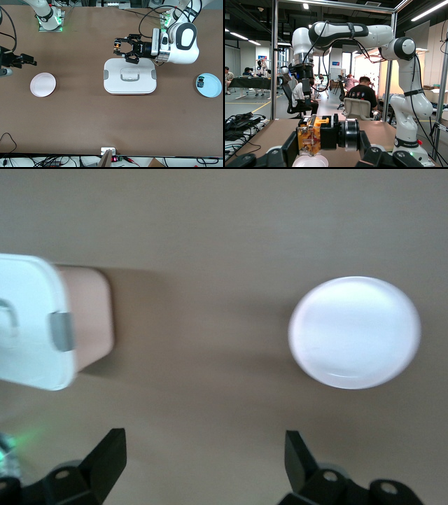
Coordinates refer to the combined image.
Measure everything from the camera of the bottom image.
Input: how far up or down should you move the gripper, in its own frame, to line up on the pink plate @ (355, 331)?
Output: Nudge it 3.8 cm up.
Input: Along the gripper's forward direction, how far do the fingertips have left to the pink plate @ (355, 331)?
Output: 27.8 cm along the approach axis.
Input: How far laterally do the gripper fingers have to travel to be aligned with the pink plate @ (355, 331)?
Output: I'd say 22.5 cm to the right.
